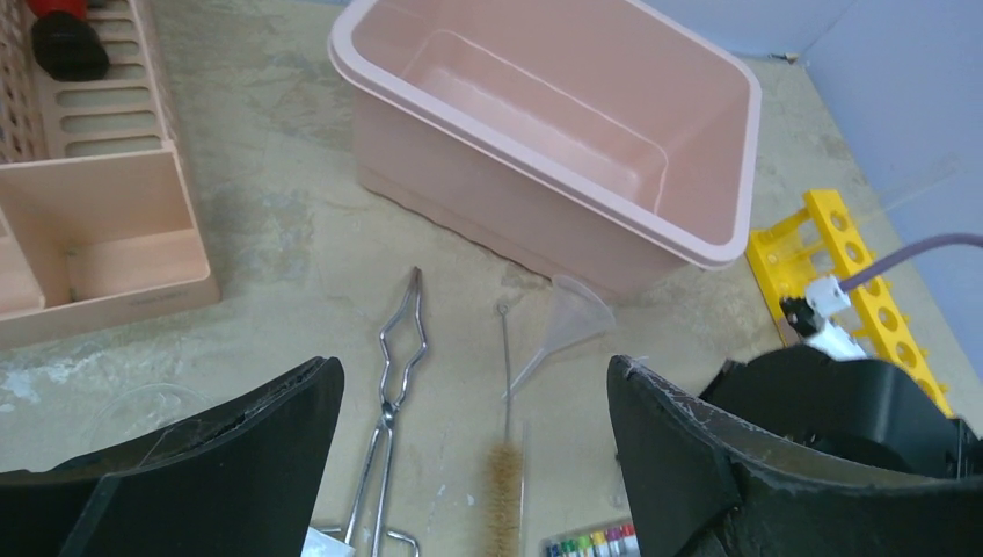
Question: In the camera's view, would moving the gripper a little to the left bring it sideways nearer to the translucent funnel?
Answer: no

Question: Were the translucent funnel moved across to the gripper's other side, would it appear right of the gripper in the image?
Answer: no

